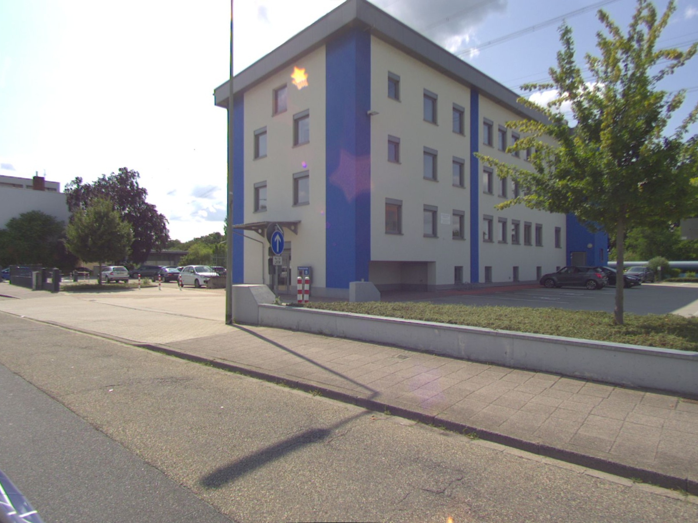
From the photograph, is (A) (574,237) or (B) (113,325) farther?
(A) (574,237)

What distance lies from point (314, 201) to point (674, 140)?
16213mm

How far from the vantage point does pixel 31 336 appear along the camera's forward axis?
8.96m

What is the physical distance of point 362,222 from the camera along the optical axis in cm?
1967

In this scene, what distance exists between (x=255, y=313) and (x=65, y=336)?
4.00m

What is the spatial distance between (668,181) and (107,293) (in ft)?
78.7

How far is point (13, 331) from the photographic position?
950 cm

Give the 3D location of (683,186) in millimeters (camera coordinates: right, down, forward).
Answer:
(4674, -1018, 6205)

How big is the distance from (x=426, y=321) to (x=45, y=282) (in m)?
27.3

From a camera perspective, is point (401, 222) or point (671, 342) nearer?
point (671, 342)

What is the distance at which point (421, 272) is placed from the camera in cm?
2489

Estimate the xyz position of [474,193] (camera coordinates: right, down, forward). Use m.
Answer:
(7.68, -4.07, 26.80)

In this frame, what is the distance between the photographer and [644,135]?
6.39m

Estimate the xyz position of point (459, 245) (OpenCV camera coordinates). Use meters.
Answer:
(6.39, -0.94, 25.48)

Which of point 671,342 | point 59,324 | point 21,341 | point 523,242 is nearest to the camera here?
point 671,342

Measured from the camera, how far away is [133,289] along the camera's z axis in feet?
84.5

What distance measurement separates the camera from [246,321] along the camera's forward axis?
10.7 m

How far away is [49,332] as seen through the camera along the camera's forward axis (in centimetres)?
963

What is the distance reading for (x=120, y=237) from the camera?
28417mm

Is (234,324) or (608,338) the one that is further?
(234,324)

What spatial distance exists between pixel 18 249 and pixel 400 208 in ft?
193

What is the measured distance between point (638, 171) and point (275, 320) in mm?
7301

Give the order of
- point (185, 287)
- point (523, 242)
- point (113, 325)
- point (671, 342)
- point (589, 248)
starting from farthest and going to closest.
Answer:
1. point (589, 248)
2. point (523, 242)
3. point (185, 287)
4. point (113, 325)
5. point (671, 342)
